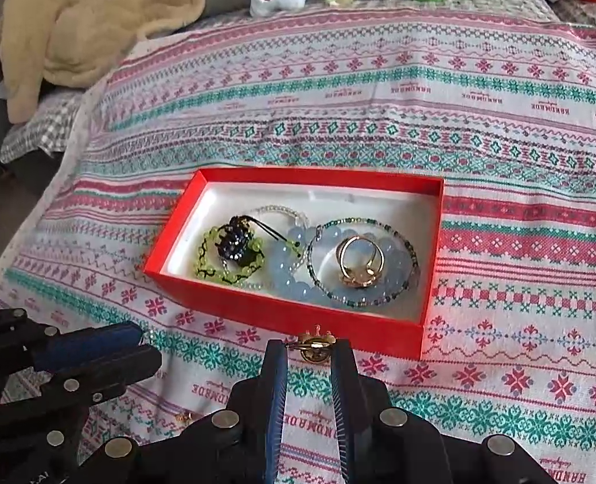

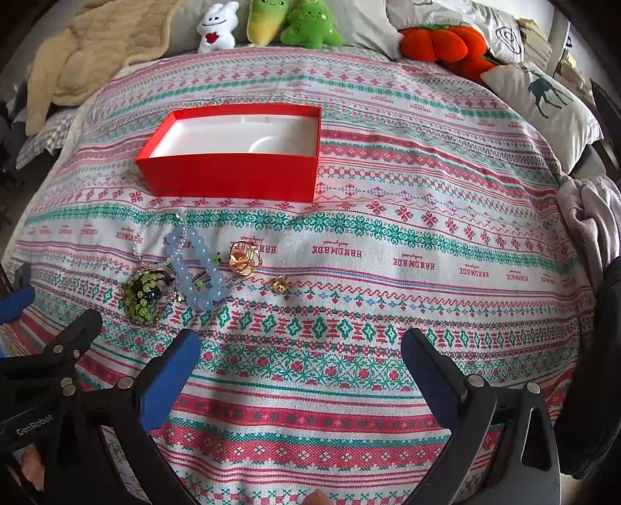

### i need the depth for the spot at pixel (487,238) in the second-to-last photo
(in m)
0.219 m

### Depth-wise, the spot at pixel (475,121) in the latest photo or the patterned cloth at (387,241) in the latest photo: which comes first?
The patterned cloth at (387,241) in the latest photo

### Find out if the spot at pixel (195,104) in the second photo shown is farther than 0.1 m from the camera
Yes

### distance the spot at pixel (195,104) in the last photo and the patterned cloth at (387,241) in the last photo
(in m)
0.352 m

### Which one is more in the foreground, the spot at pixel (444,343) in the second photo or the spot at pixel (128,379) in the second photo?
The spot at pixel (128,379) in the second photo

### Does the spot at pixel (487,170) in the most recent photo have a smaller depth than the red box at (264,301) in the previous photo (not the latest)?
No

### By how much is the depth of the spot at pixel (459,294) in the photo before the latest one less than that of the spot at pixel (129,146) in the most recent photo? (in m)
0.048 m

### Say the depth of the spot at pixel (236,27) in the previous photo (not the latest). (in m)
0.469 m

